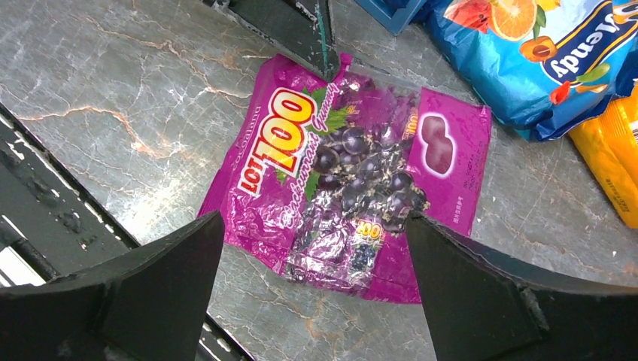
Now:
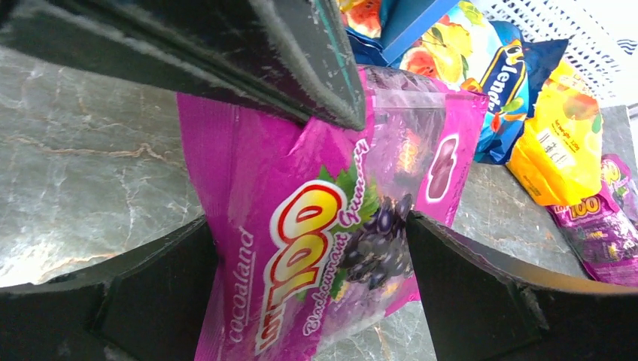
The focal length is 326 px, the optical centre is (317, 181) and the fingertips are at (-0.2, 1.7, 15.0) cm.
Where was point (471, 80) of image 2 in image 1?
[544, 39]
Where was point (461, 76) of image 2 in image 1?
[529, 31]
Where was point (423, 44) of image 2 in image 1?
out of view
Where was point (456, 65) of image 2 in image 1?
[525, 17]
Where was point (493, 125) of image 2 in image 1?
[554, 96]
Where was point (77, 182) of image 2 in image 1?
[111, 56]
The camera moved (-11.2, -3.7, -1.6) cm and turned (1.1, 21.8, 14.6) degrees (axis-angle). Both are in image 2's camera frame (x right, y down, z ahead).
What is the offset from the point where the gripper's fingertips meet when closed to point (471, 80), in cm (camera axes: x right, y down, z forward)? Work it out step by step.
Same point in image 1: (544, 39)
Lens distortion: small
Without the rotation = (544, 39) rotated by (-1.1, -21.8, -14.6) degrees = (359, 35)
Shift in x = 359 - 471 = -112 px
Pixels from centre = 359 - 317 = 42 px
Depth = (focal length * move right - pixels from centre * move ahead) / shift = (326 * (-11.2) - 42 * (-1.6)) / (-112) = (-3651.2 - (-67.2)) / (-112) = -3584 / (-112) = 32.0 cm
Right of the camera = (x - centre x) * depth / focal length = (471 - 317) * 32.0 / 326 = 15.1 cm
Down from the camera = (y - centre y) * depth / focal length = (80 - 181) * 32.0 / 326 = -9.9 cm
From the fingertips = (right, down, depth) - fingertips = (15.1, -9.9, 32.0) - (-0.2, 1.7, 15.0) = (15.3, -11.6, 17.0) cm
If I closed now, would that point be between the fingertips? no
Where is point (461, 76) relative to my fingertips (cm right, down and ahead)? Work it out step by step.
Same point in image 1: (529, 31)
Lens distortion: small
Without the rotation = (529, 31) rotated by (-1.1, -21.8, -14.6) degrees = (346, 30)
Shift in x = 346 - 461 = -115 px
Pixels from centre = 346 - 317 = 29 px
Depth = (focal length * move right - pixels from centre * move ahead) / shift = (326 * (-11.2) - 29 * (-1.6)) / (-115) = (-3651.2 - (-46.4)) / (-115) = -3604.8 / (-115) = 31.3 cm
Right of the camera ≈ 14.0 cm
Down from the camera ≈ -10.2 cm
From the fingertips = (right, down, depth) - fingertips = (14.0, -10.2, 31.3) - (-0.2, 1.7, 15.0) = (14.2, -11.9, 16.3) cm
If I closed now, would that point be between the fingertips? no
